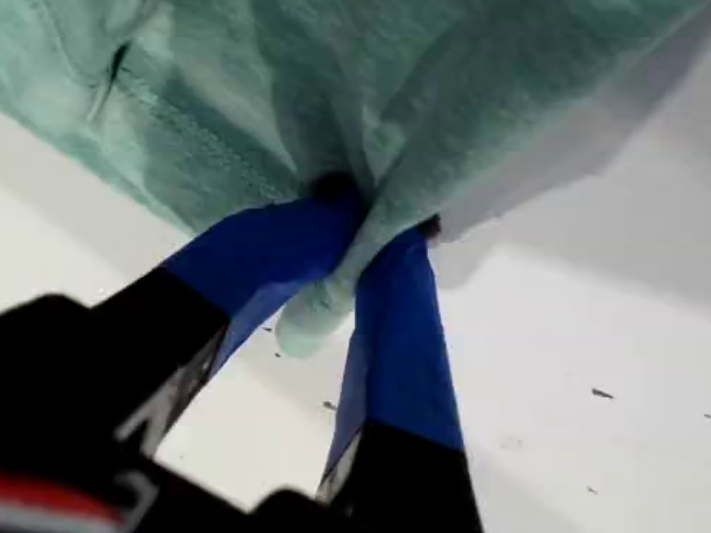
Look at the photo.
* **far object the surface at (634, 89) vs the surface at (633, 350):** The surface at (633, 350).
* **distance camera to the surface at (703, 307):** 12.7 centimeters.
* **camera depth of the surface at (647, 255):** 12.6 centimeters.
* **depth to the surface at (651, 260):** 12.6 centimeters.
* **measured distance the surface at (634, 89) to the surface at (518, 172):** 2.5 centimeters.
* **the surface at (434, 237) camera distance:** 14.6 centimeters.
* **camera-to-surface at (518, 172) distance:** 12.9 centimeters.
